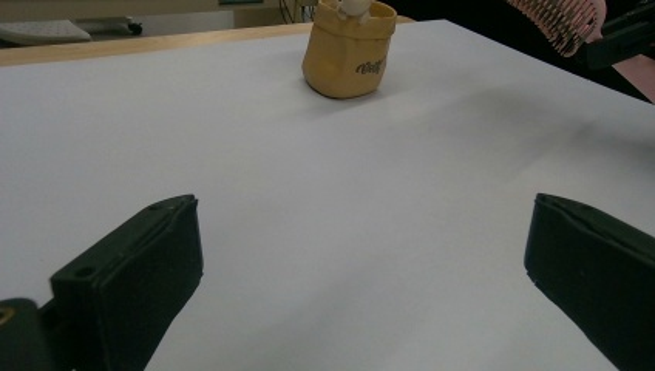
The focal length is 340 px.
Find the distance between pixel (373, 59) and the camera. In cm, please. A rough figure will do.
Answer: 32 centimetres
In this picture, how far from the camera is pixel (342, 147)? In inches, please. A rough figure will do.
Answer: 11 inches
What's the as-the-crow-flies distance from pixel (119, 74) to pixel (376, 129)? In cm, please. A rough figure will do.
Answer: 24 centimetres
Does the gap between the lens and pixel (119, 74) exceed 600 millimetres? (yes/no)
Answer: No
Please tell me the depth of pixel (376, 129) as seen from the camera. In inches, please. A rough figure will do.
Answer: 12 inches
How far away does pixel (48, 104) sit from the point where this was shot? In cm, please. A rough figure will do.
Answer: 26 centimetres
